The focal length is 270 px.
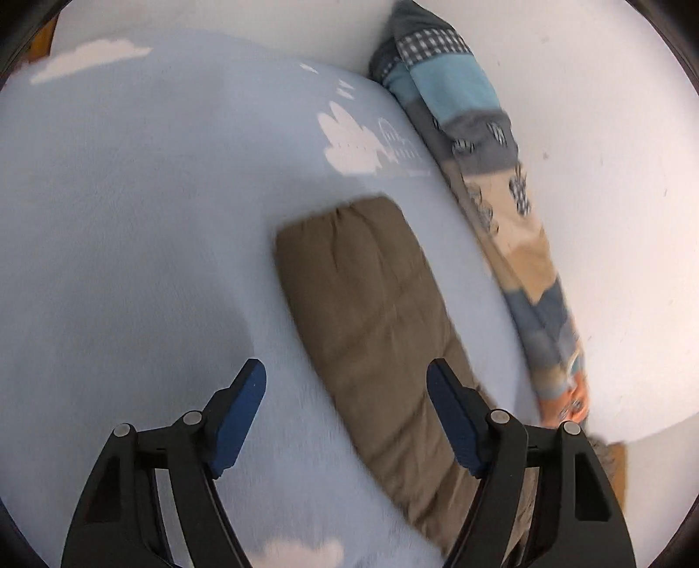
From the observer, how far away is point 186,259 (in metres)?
0.12

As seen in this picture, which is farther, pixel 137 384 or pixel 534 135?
pixel 534 135

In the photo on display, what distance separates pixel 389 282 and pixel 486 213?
0.36 meters

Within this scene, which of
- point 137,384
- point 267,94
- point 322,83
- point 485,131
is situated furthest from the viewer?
point 485,131

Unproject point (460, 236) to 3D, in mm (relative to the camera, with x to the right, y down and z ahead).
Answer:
(187, -91, 413)

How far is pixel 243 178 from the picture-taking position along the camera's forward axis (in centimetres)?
16.2

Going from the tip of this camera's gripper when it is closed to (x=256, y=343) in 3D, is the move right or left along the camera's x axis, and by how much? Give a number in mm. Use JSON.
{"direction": "left", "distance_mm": 49}

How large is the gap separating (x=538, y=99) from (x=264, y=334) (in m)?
1.05

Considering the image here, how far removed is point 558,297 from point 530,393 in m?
0.23

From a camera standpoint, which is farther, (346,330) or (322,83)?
(322,83)

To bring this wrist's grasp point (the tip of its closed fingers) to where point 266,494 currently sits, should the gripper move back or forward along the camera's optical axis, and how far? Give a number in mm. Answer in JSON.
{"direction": "back", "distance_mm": 23}

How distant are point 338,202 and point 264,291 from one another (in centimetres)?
11.1

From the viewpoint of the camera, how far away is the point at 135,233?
0.10 meters

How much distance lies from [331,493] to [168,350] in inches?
4.91

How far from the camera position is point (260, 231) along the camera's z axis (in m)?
0.16

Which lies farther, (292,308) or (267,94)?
(267,94)

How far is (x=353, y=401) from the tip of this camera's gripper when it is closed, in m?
0.04

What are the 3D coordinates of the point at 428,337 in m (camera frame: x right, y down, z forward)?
(0.062, 0.036, 0.199)

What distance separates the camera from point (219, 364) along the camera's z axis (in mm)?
119

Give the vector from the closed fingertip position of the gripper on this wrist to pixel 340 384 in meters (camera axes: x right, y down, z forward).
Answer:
(-0.004, 0.020, 0.020)

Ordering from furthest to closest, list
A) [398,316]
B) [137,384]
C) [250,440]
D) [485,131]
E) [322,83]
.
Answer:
1. [485,131]
2. [322,83]
3. [398,316]
4. [250,440]
5. [137,384]

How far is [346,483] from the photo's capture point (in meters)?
0.14

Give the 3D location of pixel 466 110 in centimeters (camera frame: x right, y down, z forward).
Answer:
(20.0, -30.7, 34.8)

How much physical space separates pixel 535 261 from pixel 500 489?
537 mm

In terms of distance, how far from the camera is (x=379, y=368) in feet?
0.53

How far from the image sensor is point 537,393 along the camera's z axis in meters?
0.52

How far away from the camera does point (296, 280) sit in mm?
150
